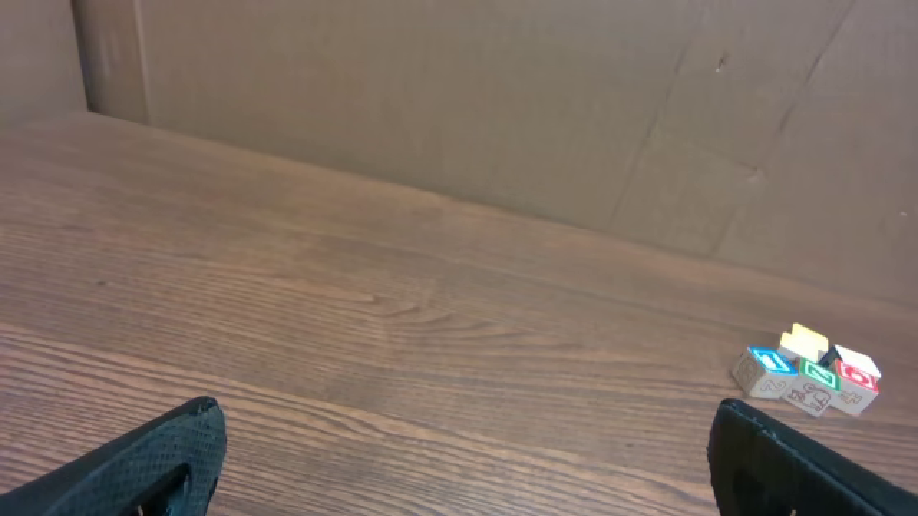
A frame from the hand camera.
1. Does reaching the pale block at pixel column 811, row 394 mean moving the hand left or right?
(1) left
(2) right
(2) right
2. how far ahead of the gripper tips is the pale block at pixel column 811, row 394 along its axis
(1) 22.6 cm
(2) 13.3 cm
(1) 22.6 cm
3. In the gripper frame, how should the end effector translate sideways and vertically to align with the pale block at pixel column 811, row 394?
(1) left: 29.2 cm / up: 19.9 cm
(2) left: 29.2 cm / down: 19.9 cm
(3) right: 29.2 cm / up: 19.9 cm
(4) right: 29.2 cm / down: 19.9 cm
(4) right: 29.2 cm / down: 19.9 cm
